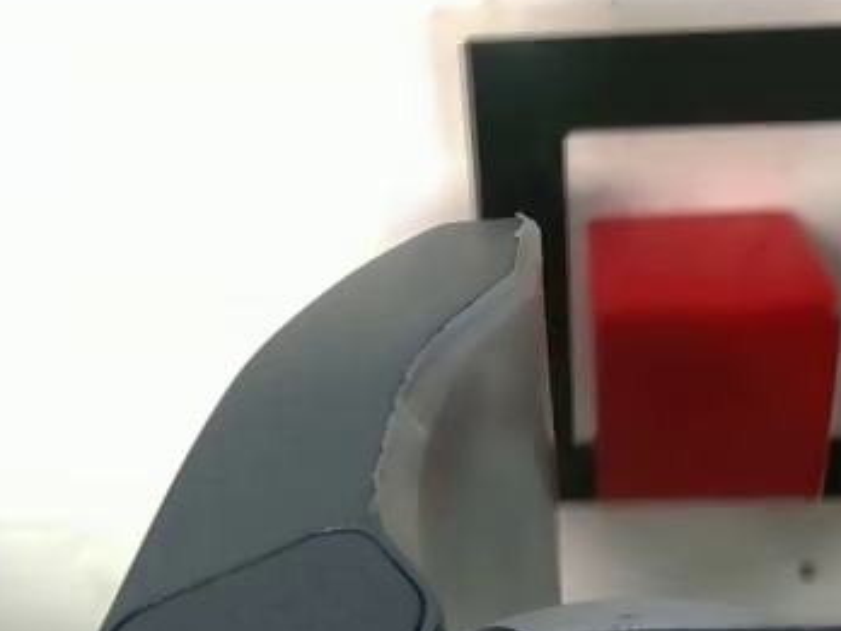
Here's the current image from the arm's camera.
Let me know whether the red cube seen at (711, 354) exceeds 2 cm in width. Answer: yes
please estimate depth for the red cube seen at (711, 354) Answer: 15.7 cm
